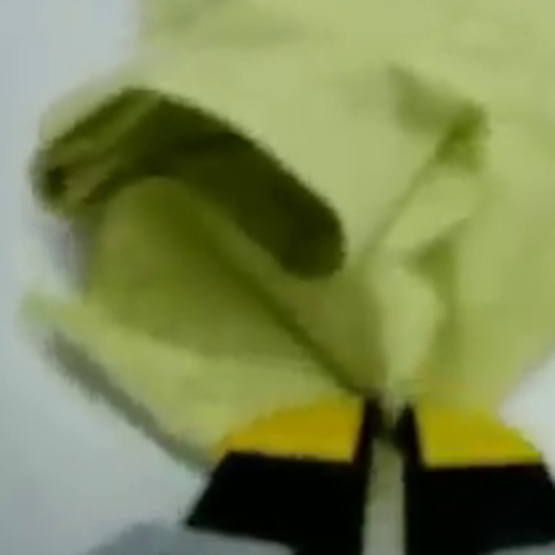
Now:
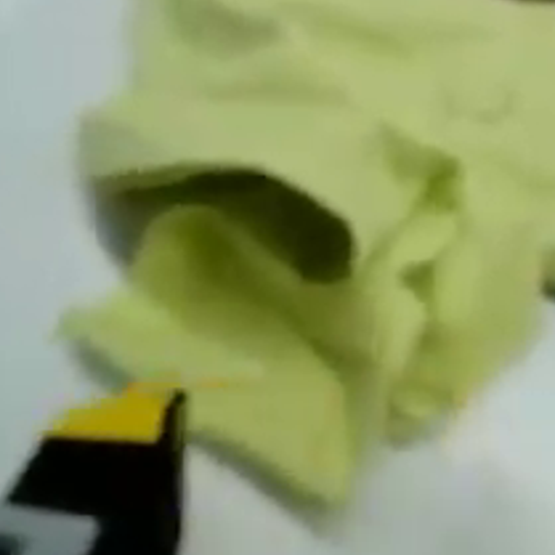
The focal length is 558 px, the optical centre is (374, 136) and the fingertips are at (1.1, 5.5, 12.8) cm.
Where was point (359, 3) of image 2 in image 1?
out of view
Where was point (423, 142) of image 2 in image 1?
[445, 91]
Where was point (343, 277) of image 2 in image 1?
[342, 262]
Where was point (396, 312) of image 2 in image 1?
[406, 303]
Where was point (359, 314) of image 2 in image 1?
[360, 309]
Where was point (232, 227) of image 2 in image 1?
[207, 203]
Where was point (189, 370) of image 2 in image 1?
[171, 370]
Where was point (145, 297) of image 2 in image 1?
[117, 288]
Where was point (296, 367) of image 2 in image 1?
[292, 373]
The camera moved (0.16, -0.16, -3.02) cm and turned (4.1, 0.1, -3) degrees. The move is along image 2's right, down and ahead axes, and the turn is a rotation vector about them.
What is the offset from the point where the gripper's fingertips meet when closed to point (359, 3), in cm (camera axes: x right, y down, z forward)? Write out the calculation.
Same point in image 1: out of view, so can't triangulate
Depth by eye: about 29.4 cm
Right of the camera: about -0.8 cm
Down from the camera: about -7.2 cm
From the fingertips = (right, down, depth) - fingertips = (-0.8, -7.2, 29.4) - (1.1, 5.5, 12.8) = (-1.9, -12.7, 16.6) cm
Between the fingers? no
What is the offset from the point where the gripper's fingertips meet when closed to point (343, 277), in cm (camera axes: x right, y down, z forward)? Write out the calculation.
Same point in image 1: (342, 262)
Lens distortion: small
Without the rotation = (342, 262) rotated by (-4.1, -0.1, 3) degrees = (333, 303)
Shift in y = 303 - 277 = 26 px
Pixels from centre = 303 - 136 = 167 px
Depth = (focal length * move down - pixels from centre * move ahead) / shift = (558 * (-0.16) - 167 * (-3.02)) / 26 = (-89.28 - (-504.34)) / 26 = 415.06 / 26 = 16.0 cm
Right of the camera = (x - centre x) * depth / focal length = (343 - 374) * 16.0 / 558 = -0.9 cm
Down from the camera = (y - centre y) * depth / focal length = (277 - 136) * 16.0 / 558 = 4.0 cm
From the fingertips = (right, down, depth) - fingertips = (-0.9, 4.0, 16.0) - (1.1, 5.5, 12.8) = (-2.0, -1.5, 3.2) cm
Between the fingers? no
